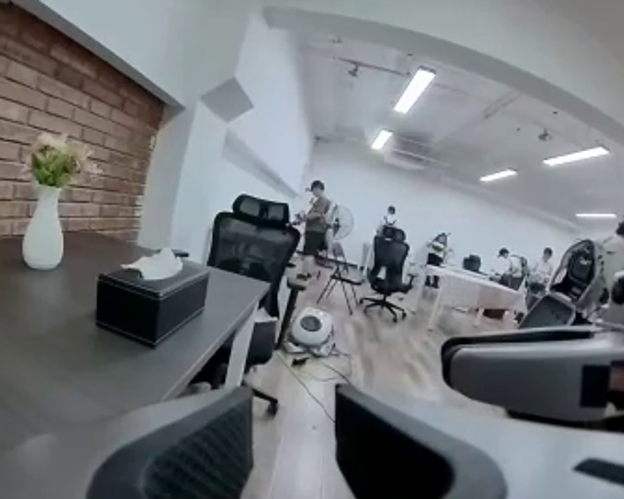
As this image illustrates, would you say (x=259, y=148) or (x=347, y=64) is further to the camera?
(x=347, y=64)

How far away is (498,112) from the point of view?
131.49 inches

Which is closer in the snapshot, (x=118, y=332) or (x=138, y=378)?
(x=138, y=378)

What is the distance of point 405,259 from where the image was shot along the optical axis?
135.30 inches

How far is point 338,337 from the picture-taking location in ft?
8.416

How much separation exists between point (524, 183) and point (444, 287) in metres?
3.254

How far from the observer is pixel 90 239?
2.897 ft

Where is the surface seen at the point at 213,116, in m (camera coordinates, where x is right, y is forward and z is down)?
(-0.564, 1.480, -0.775)

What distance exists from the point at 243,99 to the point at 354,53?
228.2 centimetres

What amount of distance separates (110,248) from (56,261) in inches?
12.40

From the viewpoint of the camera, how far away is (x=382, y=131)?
187.84 inches

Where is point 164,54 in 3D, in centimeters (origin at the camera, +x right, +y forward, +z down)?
(-62.1, 97.6, -84.4)

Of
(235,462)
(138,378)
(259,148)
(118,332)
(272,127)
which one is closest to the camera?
(235,462)

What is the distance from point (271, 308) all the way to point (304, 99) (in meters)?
3.651

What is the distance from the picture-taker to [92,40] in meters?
0.618

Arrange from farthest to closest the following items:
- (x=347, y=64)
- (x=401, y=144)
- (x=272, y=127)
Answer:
(x=401, y=144), (x=347, y=64), (x=272, y=127)

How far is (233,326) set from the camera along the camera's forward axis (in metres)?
0.592

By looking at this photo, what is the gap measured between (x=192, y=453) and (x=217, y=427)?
0.042ft

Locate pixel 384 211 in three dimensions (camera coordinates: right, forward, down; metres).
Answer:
(1.321, 5.015, -0.695)

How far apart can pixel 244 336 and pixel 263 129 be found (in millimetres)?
2191

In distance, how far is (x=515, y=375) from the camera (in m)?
0.107

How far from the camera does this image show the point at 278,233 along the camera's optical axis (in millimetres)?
1649
